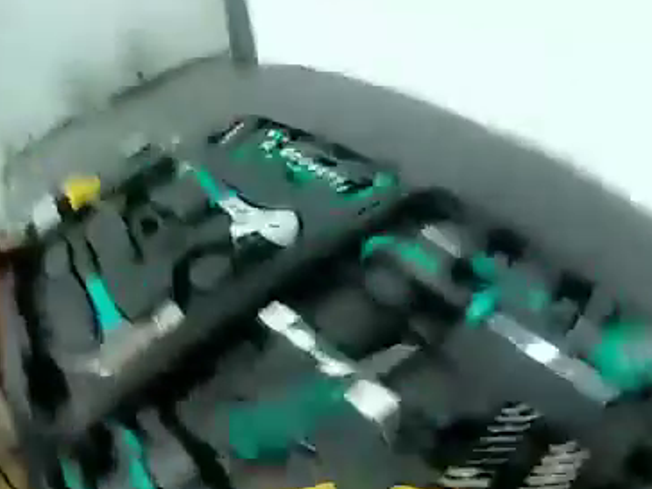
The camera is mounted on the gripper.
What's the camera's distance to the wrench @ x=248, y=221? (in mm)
318 mm
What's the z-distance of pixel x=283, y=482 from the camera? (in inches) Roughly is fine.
6 in
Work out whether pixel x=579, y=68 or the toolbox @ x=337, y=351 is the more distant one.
Pixel x=579, y=68
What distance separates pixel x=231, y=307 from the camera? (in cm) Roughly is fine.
25 cm
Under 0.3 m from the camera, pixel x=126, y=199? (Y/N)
N
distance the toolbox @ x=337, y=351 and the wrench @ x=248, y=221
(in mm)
150 mm
